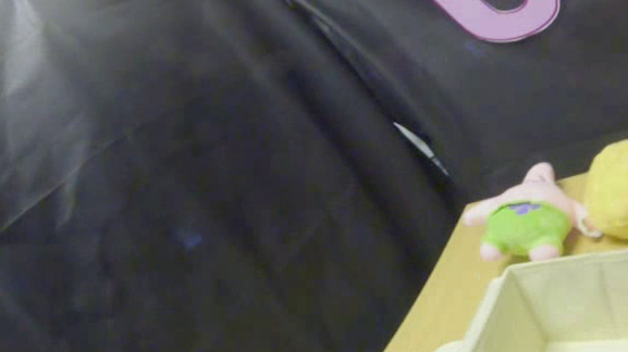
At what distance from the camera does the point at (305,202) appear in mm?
~699 mm
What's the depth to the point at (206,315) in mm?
~522 mm
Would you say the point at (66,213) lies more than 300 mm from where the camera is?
yes
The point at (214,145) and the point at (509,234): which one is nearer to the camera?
the point at (509,234)
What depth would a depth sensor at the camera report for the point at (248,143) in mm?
~692 mm
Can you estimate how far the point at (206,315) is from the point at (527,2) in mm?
~939 mm
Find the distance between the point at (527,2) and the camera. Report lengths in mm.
~577 mm
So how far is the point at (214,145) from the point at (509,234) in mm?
~542 mm
